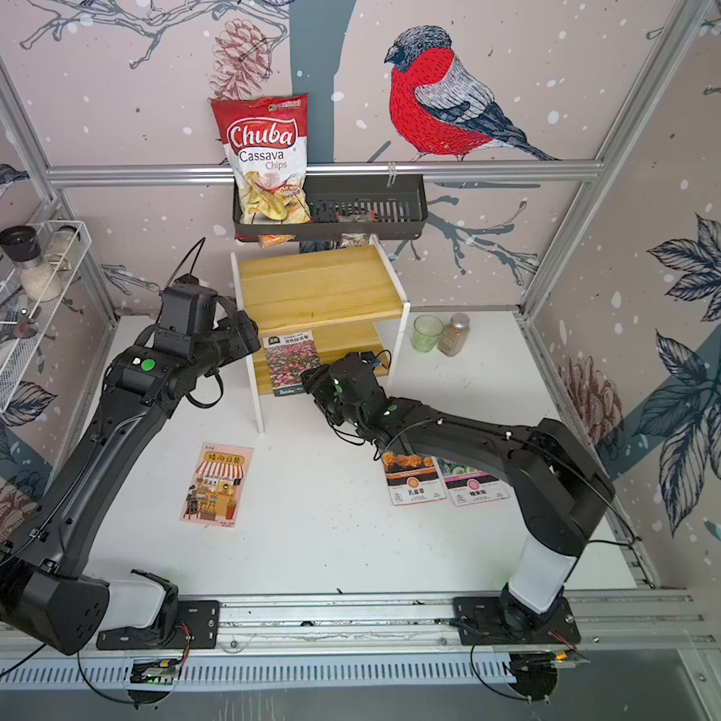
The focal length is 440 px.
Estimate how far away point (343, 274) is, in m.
0.834
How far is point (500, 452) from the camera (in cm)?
51.5
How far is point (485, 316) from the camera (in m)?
1.223
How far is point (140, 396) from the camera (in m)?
0.472
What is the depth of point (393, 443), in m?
0.658
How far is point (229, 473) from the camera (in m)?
0.928
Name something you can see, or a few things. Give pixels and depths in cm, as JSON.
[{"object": "purple flower seed bag", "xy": [471, 487], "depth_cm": 90.1}, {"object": "orange marigold seed bag", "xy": [411, 478], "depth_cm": 92.1}, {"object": "green glass cup", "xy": [427, 328], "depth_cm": 113.9}, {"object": "brown spice jar", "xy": [453, 336], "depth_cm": 107.3}, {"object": "white wooden two-tier shelf", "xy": [354, 299], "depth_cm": 79.2}]
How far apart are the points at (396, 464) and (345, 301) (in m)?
0.387
